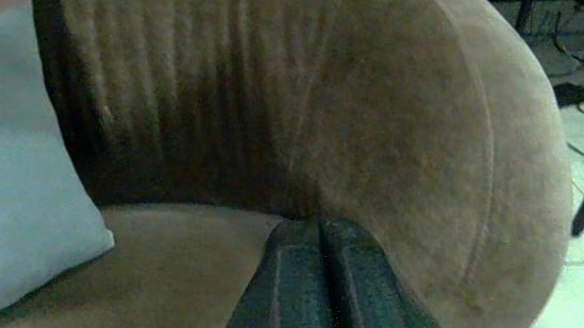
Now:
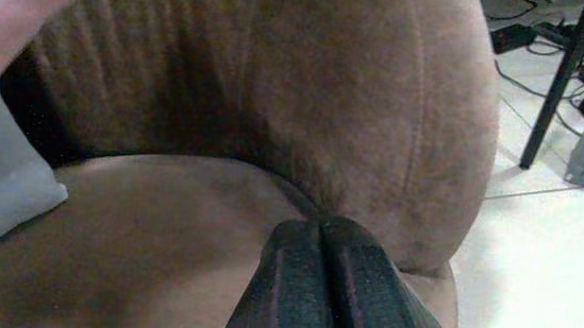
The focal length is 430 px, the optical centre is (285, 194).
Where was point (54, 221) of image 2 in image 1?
[100, 269]
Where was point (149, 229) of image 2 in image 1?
[193, 287]
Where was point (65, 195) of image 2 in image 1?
[112, 243]
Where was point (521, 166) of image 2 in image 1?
[572, 234]
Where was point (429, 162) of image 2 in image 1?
[494, 256]
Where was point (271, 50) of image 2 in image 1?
[329, 117]
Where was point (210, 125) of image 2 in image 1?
[259, 182]
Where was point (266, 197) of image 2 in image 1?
hidden
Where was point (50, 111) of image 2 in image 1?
[105, 157]
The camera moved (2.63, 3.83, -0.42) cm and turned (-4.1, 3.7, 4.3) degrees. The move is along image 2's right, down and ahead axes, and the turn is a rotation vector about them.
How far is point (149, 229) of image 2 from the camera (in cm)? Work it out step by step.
In image 1: (193, 287)
Lens distortion: small
Corrected for the turn = (193, 287) rotated by (4.1, -3.7, -4.3) degrees = (171, 264)
Disparity in y = 264 - 229 = 35 px
Pixels from centre = 264 - 194 = 70 px
Depth = (focal length * move down - pixels from centre * move ahead) / disparity = (430 * 3.83 - 70 * (-0.42)) / 35 = (1646.9 - (-29.4)) / 35 = 1676.3 / 35 = 47.9 cm
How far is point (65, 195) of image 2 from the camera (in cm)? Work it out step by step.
In image 1: (112, 243)
Lens distortion: small
Corrected for the turn = (112, 243) rotated by (4.1, -3.7, -4.3) degrees = (83, 227)
Disparity in y = 227 - 195 = 32 px
Pixels from centre = 227 - 194 = 33 px
Depth = (focal length * move down - pixels from centre * move ahead) / disparity = (430 * 3.83 - 33 * (-0.42)) / 32 = (1646.9 - (-13.86)) / 32 = 1660.76 / 32 = 51.9 cm
